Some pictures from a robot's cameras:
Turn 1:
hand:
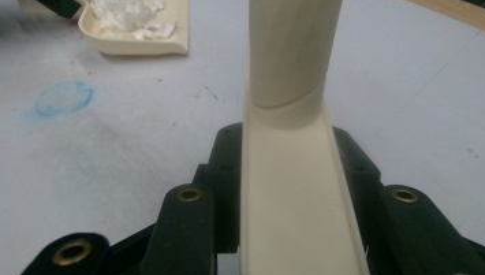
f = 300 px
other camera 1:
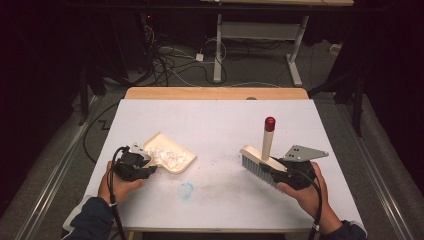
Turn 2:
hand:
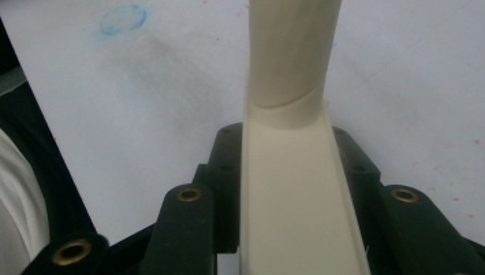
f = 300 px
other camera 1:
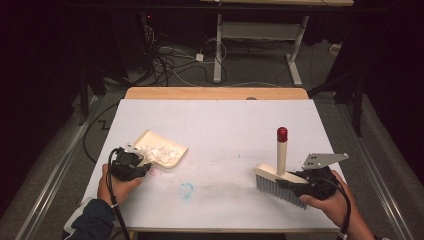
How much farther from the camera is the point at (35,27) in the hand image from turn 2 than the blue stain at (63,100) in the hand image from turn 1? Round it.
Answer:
2 inches
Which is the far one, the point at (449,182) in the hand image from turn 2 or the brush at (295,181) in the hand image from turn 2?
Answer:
The point at (449,182) in the hand image from turn 2
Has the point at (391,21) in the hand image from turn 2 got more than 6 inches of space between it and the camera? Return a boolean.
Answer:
True
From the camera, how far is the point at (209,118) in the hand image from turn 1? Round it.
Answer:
10 inches
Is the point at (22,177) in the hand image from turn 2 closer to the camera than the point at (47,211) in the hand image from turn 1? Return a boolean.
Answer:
False
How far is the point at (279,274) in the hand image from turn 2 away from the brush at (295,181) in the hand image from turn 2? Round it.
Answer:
1 inch
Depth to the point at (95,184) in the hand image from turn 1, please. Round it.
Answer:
9 inches
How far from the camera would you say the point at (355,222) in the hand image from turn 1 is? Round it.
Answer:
3 inches
